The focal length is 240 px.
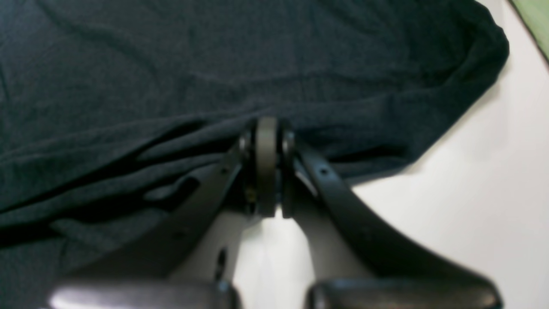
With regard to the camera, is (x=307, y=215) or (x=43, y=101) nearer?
(x=307, y=215)

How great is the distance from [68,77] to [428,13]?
29.3 centimetres

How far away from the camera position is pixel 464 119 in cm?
17.6

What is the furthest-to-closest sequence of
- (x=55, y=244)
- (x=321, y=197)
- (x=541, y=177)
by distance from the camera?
(x=541, y=177) > (x=55, y=244) > (x=321, y=197)

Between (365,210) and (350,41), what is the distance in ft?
0.560

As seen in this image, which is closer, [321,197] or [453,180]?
[321,197]

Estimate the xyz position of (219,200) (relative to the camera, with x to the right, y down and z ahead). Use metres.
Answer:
(-0.016, 0.013, 0.070)

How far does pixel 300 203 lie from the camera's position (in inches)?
3.54

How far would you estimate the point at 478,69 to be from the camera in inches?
7.24

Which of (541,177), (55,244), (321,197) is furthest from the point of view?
(541,177)

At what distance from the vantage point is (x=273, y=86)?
17.2 centimetres

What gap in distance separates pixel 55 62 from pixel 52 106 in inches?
1.49

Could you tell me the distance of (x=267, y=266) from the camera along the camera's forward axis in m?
0.129

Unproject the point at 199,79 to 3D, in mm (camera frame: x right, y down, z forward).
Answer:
(-54, -54, 169)

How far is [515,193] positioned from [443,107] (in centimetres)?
7.6

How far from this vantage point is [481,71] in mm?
184

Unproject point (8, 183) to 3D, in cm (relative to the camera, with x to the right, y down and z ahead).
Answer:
(-15.5, 1.6, 13.4)

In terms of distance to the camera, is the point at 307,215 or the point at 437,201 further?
the point at 437,201

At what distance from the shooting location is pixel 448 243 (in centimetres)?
14.3

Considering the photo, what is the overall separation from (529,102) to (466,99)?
71 mm

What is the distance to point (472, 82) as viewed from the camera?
0.176 m

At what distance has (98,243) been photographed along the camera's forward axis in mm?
127

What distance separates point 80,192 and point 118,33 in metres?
0.122
